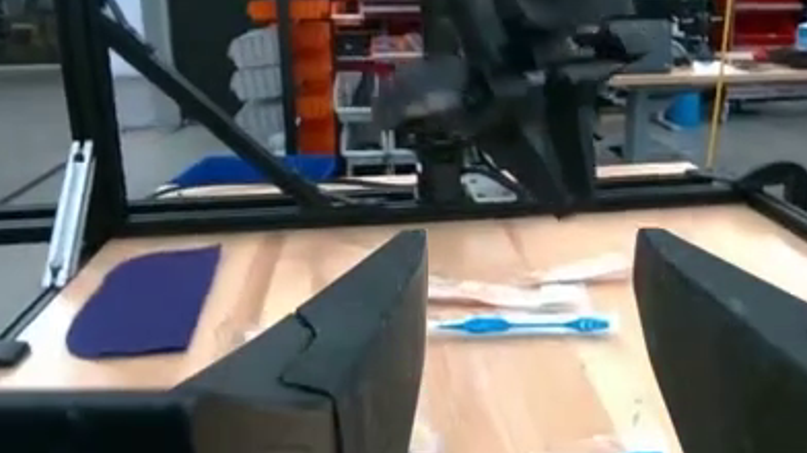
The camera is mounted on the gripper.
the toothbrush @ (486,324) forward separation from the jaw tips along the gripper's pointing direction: 34.4 centimeters
